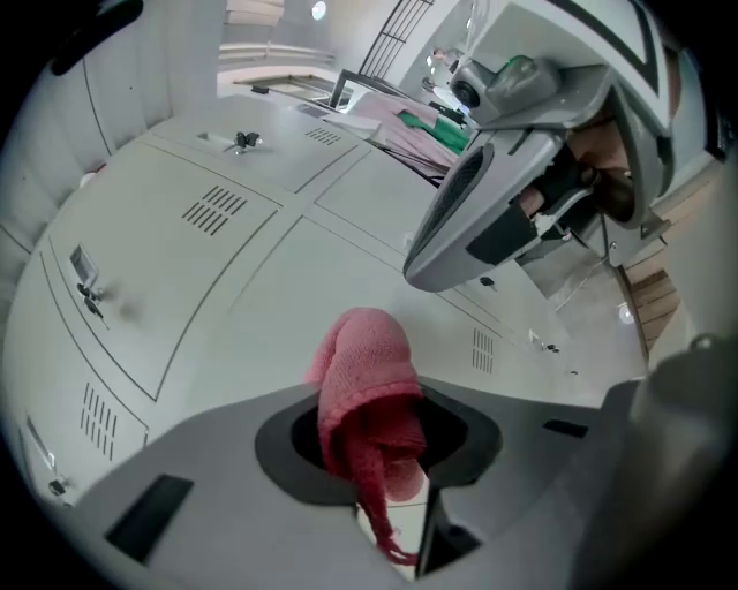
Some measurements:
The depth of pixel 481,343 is 26.3 centimeters.
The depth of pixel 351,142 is 32.5 centimeters.
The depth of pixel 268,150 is 22.1 centimeters.
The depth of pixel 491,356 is 26.5 centimeters.
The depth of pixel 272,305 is 15.6 centimeters.
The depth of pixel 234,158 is 18.9 centimeters.
